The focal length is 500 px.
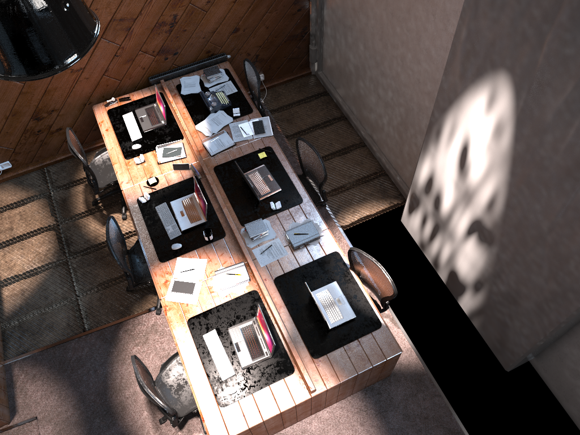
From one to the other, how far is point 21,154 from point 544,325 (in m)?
5.99

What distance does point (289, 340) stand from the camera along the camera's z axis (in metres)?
4.27

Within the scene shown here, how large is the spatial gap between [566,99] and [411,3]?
209 centimetres

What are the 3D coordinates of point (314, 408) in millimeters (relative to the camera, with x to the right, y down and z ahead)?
(216, 1714, 4504)

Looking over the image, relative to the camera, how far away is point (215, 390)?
4140mm

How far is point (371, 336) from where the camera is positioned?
14.3 ft

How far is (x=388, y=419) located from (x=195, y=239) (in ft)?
8.20

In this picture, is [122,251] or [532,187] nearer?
[532,187]

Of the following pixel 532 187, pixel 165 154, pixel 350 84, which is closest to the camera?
pixel 532 187

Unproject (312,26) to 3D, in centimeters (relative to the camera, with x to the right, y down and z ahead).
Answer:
(30, -248, 654)

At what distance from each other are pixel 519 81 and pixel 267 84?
434 centimetres

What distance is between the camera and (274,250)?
484 centimetres

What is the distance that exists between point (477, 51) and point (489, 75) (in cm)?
18

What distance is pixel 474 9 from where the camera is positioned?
3303 mm

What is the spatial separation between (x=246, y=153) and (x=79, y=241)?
222 centimetres

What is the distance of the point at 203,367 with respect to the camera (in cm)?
425

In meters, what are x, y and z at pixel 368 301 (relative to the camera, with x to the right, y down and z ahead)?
(0.71, 0.75, 4.53)

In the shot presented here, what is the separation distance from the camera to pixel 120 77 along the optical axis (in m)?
5.96

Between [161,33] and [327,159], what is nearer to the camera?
[161,33]

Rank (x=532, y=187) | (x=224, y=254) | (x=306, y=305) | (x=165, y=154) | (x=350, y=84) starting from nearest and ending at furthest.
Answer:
1. (x=532, y=187)
2. (x=306, y=305)
3. (x=224, y=254)
4. (x=165, y=154)
5. (x=350, y=84)

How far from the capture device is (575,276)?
133 inches

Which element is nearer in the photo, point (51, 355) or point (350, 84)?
point (51, 355)

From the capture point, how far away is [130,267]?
16.8 feet
